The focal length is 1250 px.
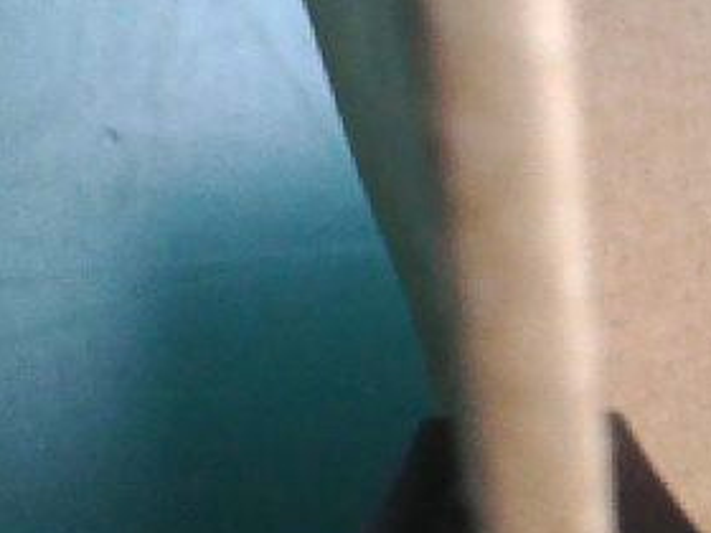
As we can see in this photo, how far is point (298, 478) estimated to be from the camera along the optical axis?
0.243 metres

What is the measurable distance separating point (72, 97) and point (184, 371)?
56 millimetres

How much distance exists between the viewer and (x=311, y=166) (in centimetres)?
25.4

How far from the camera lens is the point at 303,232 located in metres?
0.251

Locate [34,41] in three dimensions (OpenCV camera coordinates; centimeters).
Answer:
(-6.0, -4.3, 24.6)

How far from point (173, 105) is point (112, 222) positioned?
26 millimetres

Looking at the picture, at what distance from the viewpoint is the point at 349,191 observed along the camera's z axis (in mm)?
254

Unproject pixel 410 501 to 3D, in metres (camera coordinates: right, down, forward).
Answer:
(0.004, 0.018, 0.100)

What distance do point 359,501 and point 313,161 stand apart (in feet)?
0.220

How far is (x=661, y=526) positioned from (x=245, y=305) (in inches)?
6.31

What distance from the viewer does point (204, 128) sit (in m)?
0.250

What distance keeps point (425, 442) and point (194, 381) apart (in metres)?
0.136

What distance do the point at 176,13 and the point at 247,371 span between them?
7.2 centimetres

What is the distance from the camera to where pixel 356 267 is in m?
0.252

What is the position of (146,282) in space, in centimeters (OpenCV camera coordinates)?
(-3.9, 0.3, 24.3)

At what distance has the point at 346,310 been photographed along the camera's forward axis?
0.250m

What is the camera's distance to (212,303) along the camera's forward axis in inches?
9.65

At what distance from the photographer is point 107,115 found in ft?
0.808
